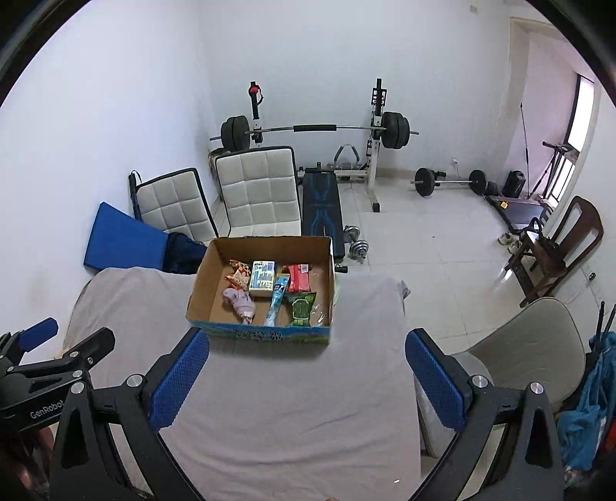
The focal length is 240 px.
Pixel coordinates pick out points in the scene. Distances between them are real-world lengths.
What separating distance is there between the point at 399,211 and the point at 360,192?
410 mm

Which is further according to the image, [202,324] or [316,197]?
[316,197]

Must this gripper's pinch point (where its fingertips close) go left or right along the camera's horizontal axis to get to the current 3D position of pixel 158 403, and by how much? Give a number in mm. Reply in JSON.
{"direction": "left", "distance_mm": 55}

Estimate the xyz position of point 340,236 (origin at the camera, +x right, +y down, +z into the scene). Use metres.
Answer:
(0.208, -0.154, 1.547)

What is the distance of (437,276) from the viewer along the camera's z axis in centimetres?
144.8

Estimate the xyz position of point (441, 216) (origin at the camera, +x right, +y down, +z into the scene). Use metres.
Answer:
(1.176, -0.391, 1.861)

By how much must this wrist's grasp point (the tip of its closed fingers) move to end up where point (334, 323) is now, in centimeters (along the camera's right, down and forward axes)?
(5.9, 11.4, 42.3)

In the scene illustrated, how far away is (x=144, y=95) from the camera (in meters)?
0.81

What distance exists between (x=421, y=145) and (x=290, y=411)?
238.4 centimetres

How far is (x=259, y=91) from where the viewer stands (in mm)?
1403

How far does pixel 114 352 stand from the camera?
470mm

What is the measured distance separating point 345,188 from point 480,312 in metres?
1.57

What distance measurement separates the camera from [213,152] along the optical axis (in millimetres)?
1795

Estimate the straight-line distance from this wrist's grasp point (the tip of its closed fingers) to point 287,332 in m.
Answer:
0.36

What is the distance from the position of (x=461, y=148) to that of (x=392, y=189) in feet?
3.10

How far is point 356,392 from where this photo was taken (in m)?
0.44

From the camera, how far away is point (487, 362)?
2.122 ft

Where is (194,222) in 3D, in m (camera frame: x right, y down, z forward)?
(-0.586, -0.188, 1.101)

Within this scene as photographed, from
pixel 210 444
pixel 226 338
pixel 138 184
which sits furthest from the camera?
pixel 138 184

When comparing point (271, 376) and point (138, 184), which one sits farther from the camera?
point (138, 184)

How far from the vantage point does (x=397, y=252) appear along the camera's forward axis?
1600mm

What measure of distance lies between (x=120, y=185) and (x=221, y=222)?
111.0cm

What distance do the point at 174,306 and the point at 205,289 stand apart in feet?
0.45

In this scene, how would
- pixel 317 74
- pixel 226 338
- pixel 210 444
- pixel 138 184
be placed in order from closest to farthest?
1. pixel 210 444
2. pixel 226 338
3. pixel 138 184
4. pixel 317 74

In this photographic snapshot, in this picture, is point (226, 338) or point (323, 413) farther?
point (226, 338)

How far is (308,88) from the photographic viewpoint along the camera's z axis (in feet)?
5.21

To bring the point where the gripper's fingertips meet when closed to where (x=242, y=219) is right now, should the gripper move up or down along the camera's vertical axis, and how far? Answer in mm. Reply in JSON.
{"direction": "up", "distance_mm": 251}
